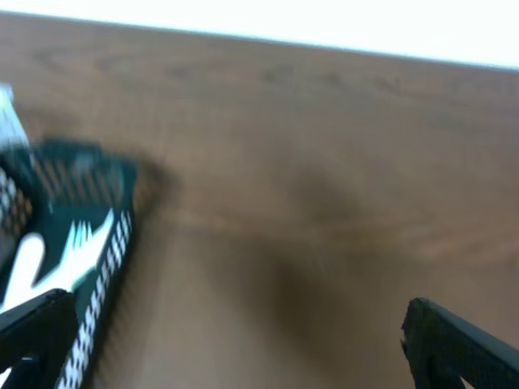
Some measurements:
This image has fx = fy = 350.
Along where the gripper points, the separation between its tips and the black basket seen at x=53, y=187 is 24.0 cm.
Horizontally, the black basket seen at x=53, y=187 is offset from the gripper to the left.
